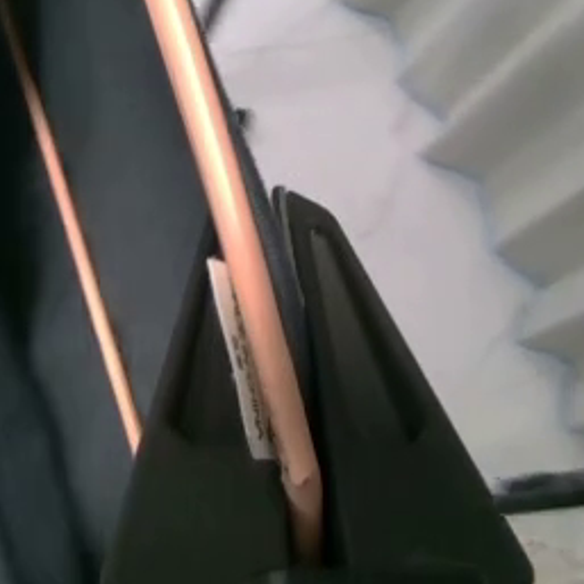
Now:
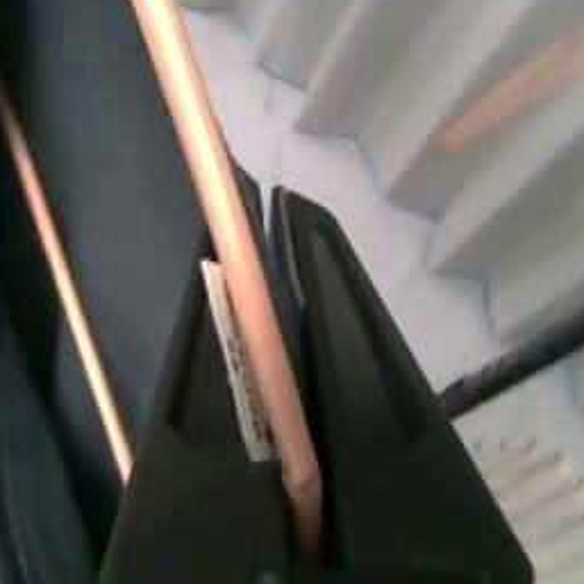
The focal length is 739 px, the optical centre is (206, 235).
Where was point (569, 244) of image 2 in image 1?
out of view
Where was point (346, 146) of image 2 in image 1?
[467, 187]
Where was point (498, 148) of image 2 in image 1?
out of view
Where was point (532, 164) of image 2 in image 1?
out of view
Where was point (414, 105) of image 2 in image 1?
[558, 165]
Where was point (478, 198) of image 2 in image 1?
out of view
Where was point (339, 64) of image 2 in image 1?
[492, 101]
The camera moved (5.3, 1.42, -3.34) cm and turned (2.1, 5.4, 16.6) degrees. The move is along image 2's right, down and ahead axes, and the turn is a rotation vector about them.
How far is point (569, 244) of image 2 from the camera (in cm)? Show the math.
In image 1: out of view, so can't triangulate
Depth ≈ 127.0 cm
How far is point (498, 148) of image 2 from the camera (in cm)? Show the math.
In image 1: out of view, so can't triangulate
Depth ≈ 132.3 cm
